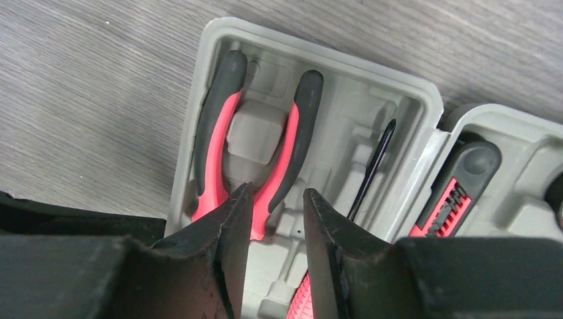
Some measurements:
* **distance camera to the spot at (488, 40):** 14.5 centimeters.
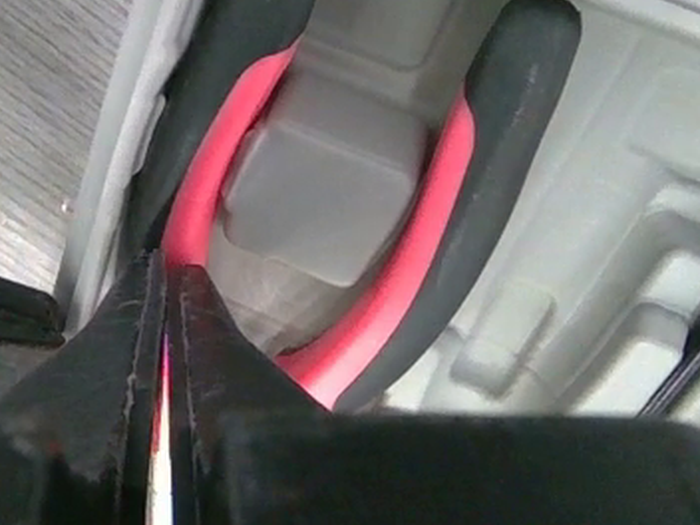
* **distance camera to the spot at (170, 0):** 11.8 centimeters.
